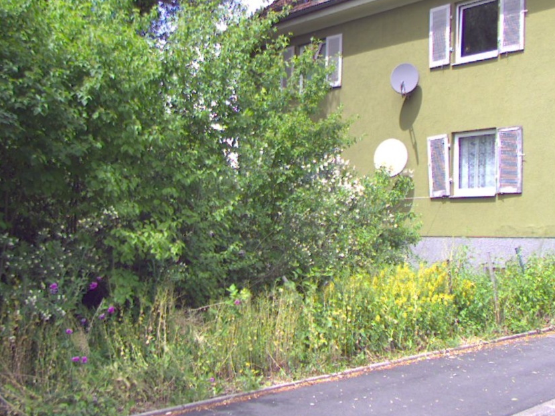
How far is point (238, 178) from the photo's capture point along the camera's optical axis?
8.15 meters

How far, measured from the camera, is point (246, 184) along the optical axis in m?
8.75

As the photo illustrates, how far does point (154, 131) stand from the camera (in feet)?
22.3

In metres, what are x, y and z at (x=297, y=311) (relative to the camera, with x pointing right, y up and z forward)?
(0.19, -1.05, 7.10)

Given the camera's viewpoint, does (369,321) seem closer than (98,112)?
No

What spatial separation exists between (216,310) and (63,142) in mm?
2196

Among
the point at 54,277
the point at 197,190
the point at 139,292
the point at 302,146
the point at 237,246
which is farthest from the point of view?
the point at 302,146

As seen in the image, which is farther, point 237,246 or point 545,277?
point 545,277

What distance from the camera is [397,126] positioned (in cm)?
1583

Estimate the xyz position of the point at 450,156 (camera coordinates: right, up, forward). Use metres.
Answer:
(3.64, 1.03, 14.87)

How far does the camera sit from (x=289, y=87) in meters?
7.49

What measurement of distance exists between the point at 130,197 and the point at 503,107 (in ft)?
30.8

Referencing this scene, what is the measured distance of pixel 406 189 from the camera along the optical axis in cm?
1291

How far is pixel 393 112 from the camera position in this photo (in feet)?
52.2

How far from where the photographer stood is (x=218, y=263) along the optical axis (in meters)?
7.70

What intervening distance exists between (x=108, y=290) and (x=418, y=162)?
400 inches

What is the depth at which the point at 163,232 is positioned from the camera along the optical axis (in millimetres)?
6015

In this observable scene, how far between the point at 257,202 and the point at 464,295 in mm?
3214

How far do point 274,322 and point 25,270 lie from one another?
251cm

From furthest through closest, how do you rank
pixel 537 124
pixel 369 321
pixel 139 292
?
pixel 537 124, pixel 369 321, pixel 139 292

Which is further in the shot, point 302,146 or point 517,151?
point 517,151

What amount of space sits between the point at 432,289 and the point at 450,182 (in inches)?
239

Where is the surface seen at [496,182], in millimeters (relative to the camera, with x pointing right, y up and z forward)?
(4485, 501, 14572)
